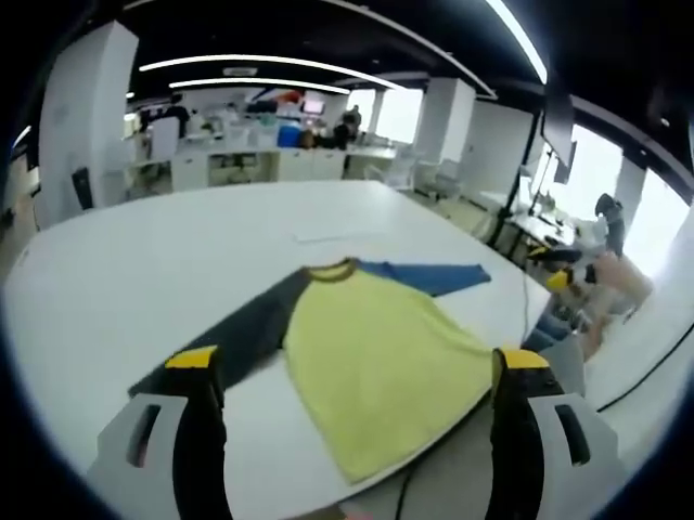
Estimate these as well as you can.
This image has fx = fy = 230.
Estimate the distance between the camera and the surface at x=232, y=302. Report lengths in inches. 15.8 inches
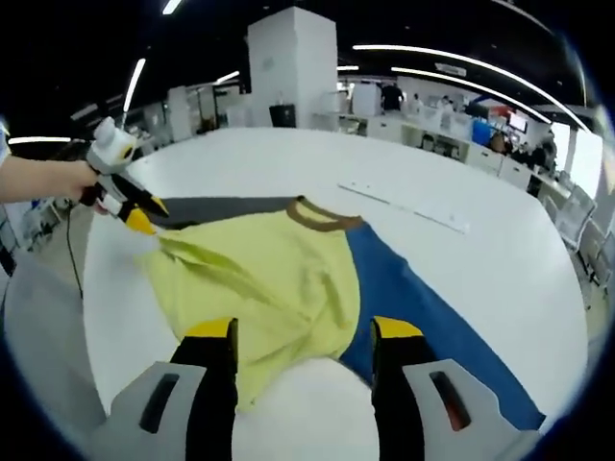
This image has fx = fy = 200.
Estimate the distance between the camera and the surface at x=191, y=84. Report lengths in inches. 157.1 inches
